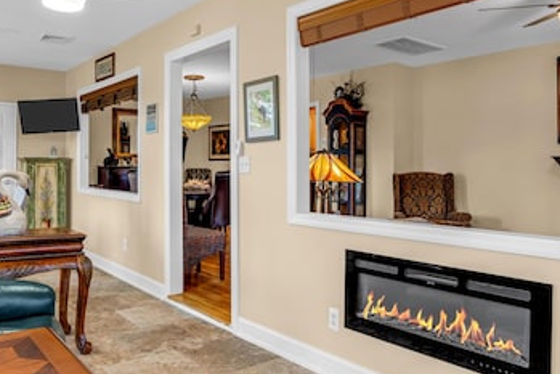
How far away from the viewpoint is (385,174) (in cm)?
630

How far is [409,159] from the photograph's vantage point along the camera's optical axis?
635 centimetres

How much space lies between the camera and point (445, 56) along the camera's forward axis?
5929 millimetres

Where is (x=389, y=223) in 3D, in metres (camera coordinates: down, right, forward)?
(0.19, 0.55, 2.73)

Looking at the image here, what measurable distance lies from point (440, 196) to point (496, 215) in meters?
0.59

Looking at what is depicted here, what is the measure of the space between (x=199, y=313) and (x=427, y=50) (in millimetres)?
3648

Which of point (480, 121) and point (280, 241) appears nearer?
point (280, 241)

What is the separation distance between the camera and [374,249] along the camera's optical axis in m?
2.79

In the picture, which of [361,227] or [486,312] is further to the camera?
[361,227]

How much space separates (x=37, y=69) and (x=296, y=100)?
4698 millimetres

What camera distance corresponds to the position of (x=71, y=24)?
4602mm

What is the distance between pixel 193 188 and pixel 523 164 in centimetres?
414

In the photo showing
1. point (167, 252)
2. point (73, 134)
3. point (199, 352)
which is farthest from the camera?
point (73, 134)

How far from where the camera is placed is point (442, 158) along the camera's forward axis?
6203mm

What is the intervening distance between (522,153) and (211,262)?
12.1ft

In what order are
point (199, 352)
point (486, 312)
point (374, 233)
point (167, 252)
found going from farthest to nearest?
point (167, 252) → point (199, 352) → point (374, 233) → point (486, 312)

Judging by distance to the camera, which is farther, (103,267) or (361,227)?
(103,267)

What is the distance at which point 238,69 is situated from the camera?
3.57 metres

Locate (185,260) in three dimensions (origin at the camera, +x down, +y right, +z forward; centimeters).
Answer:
(69, -90, 479)

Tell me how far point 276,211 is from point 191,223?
12.0 ft

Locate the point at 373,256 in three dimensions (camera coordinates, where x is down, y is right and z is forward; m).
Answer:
(0.36, 0.48, 2.78)

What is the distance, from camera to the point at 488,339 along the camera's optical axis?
2358 millimetres

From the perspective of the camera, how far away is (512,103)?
18.2 ft
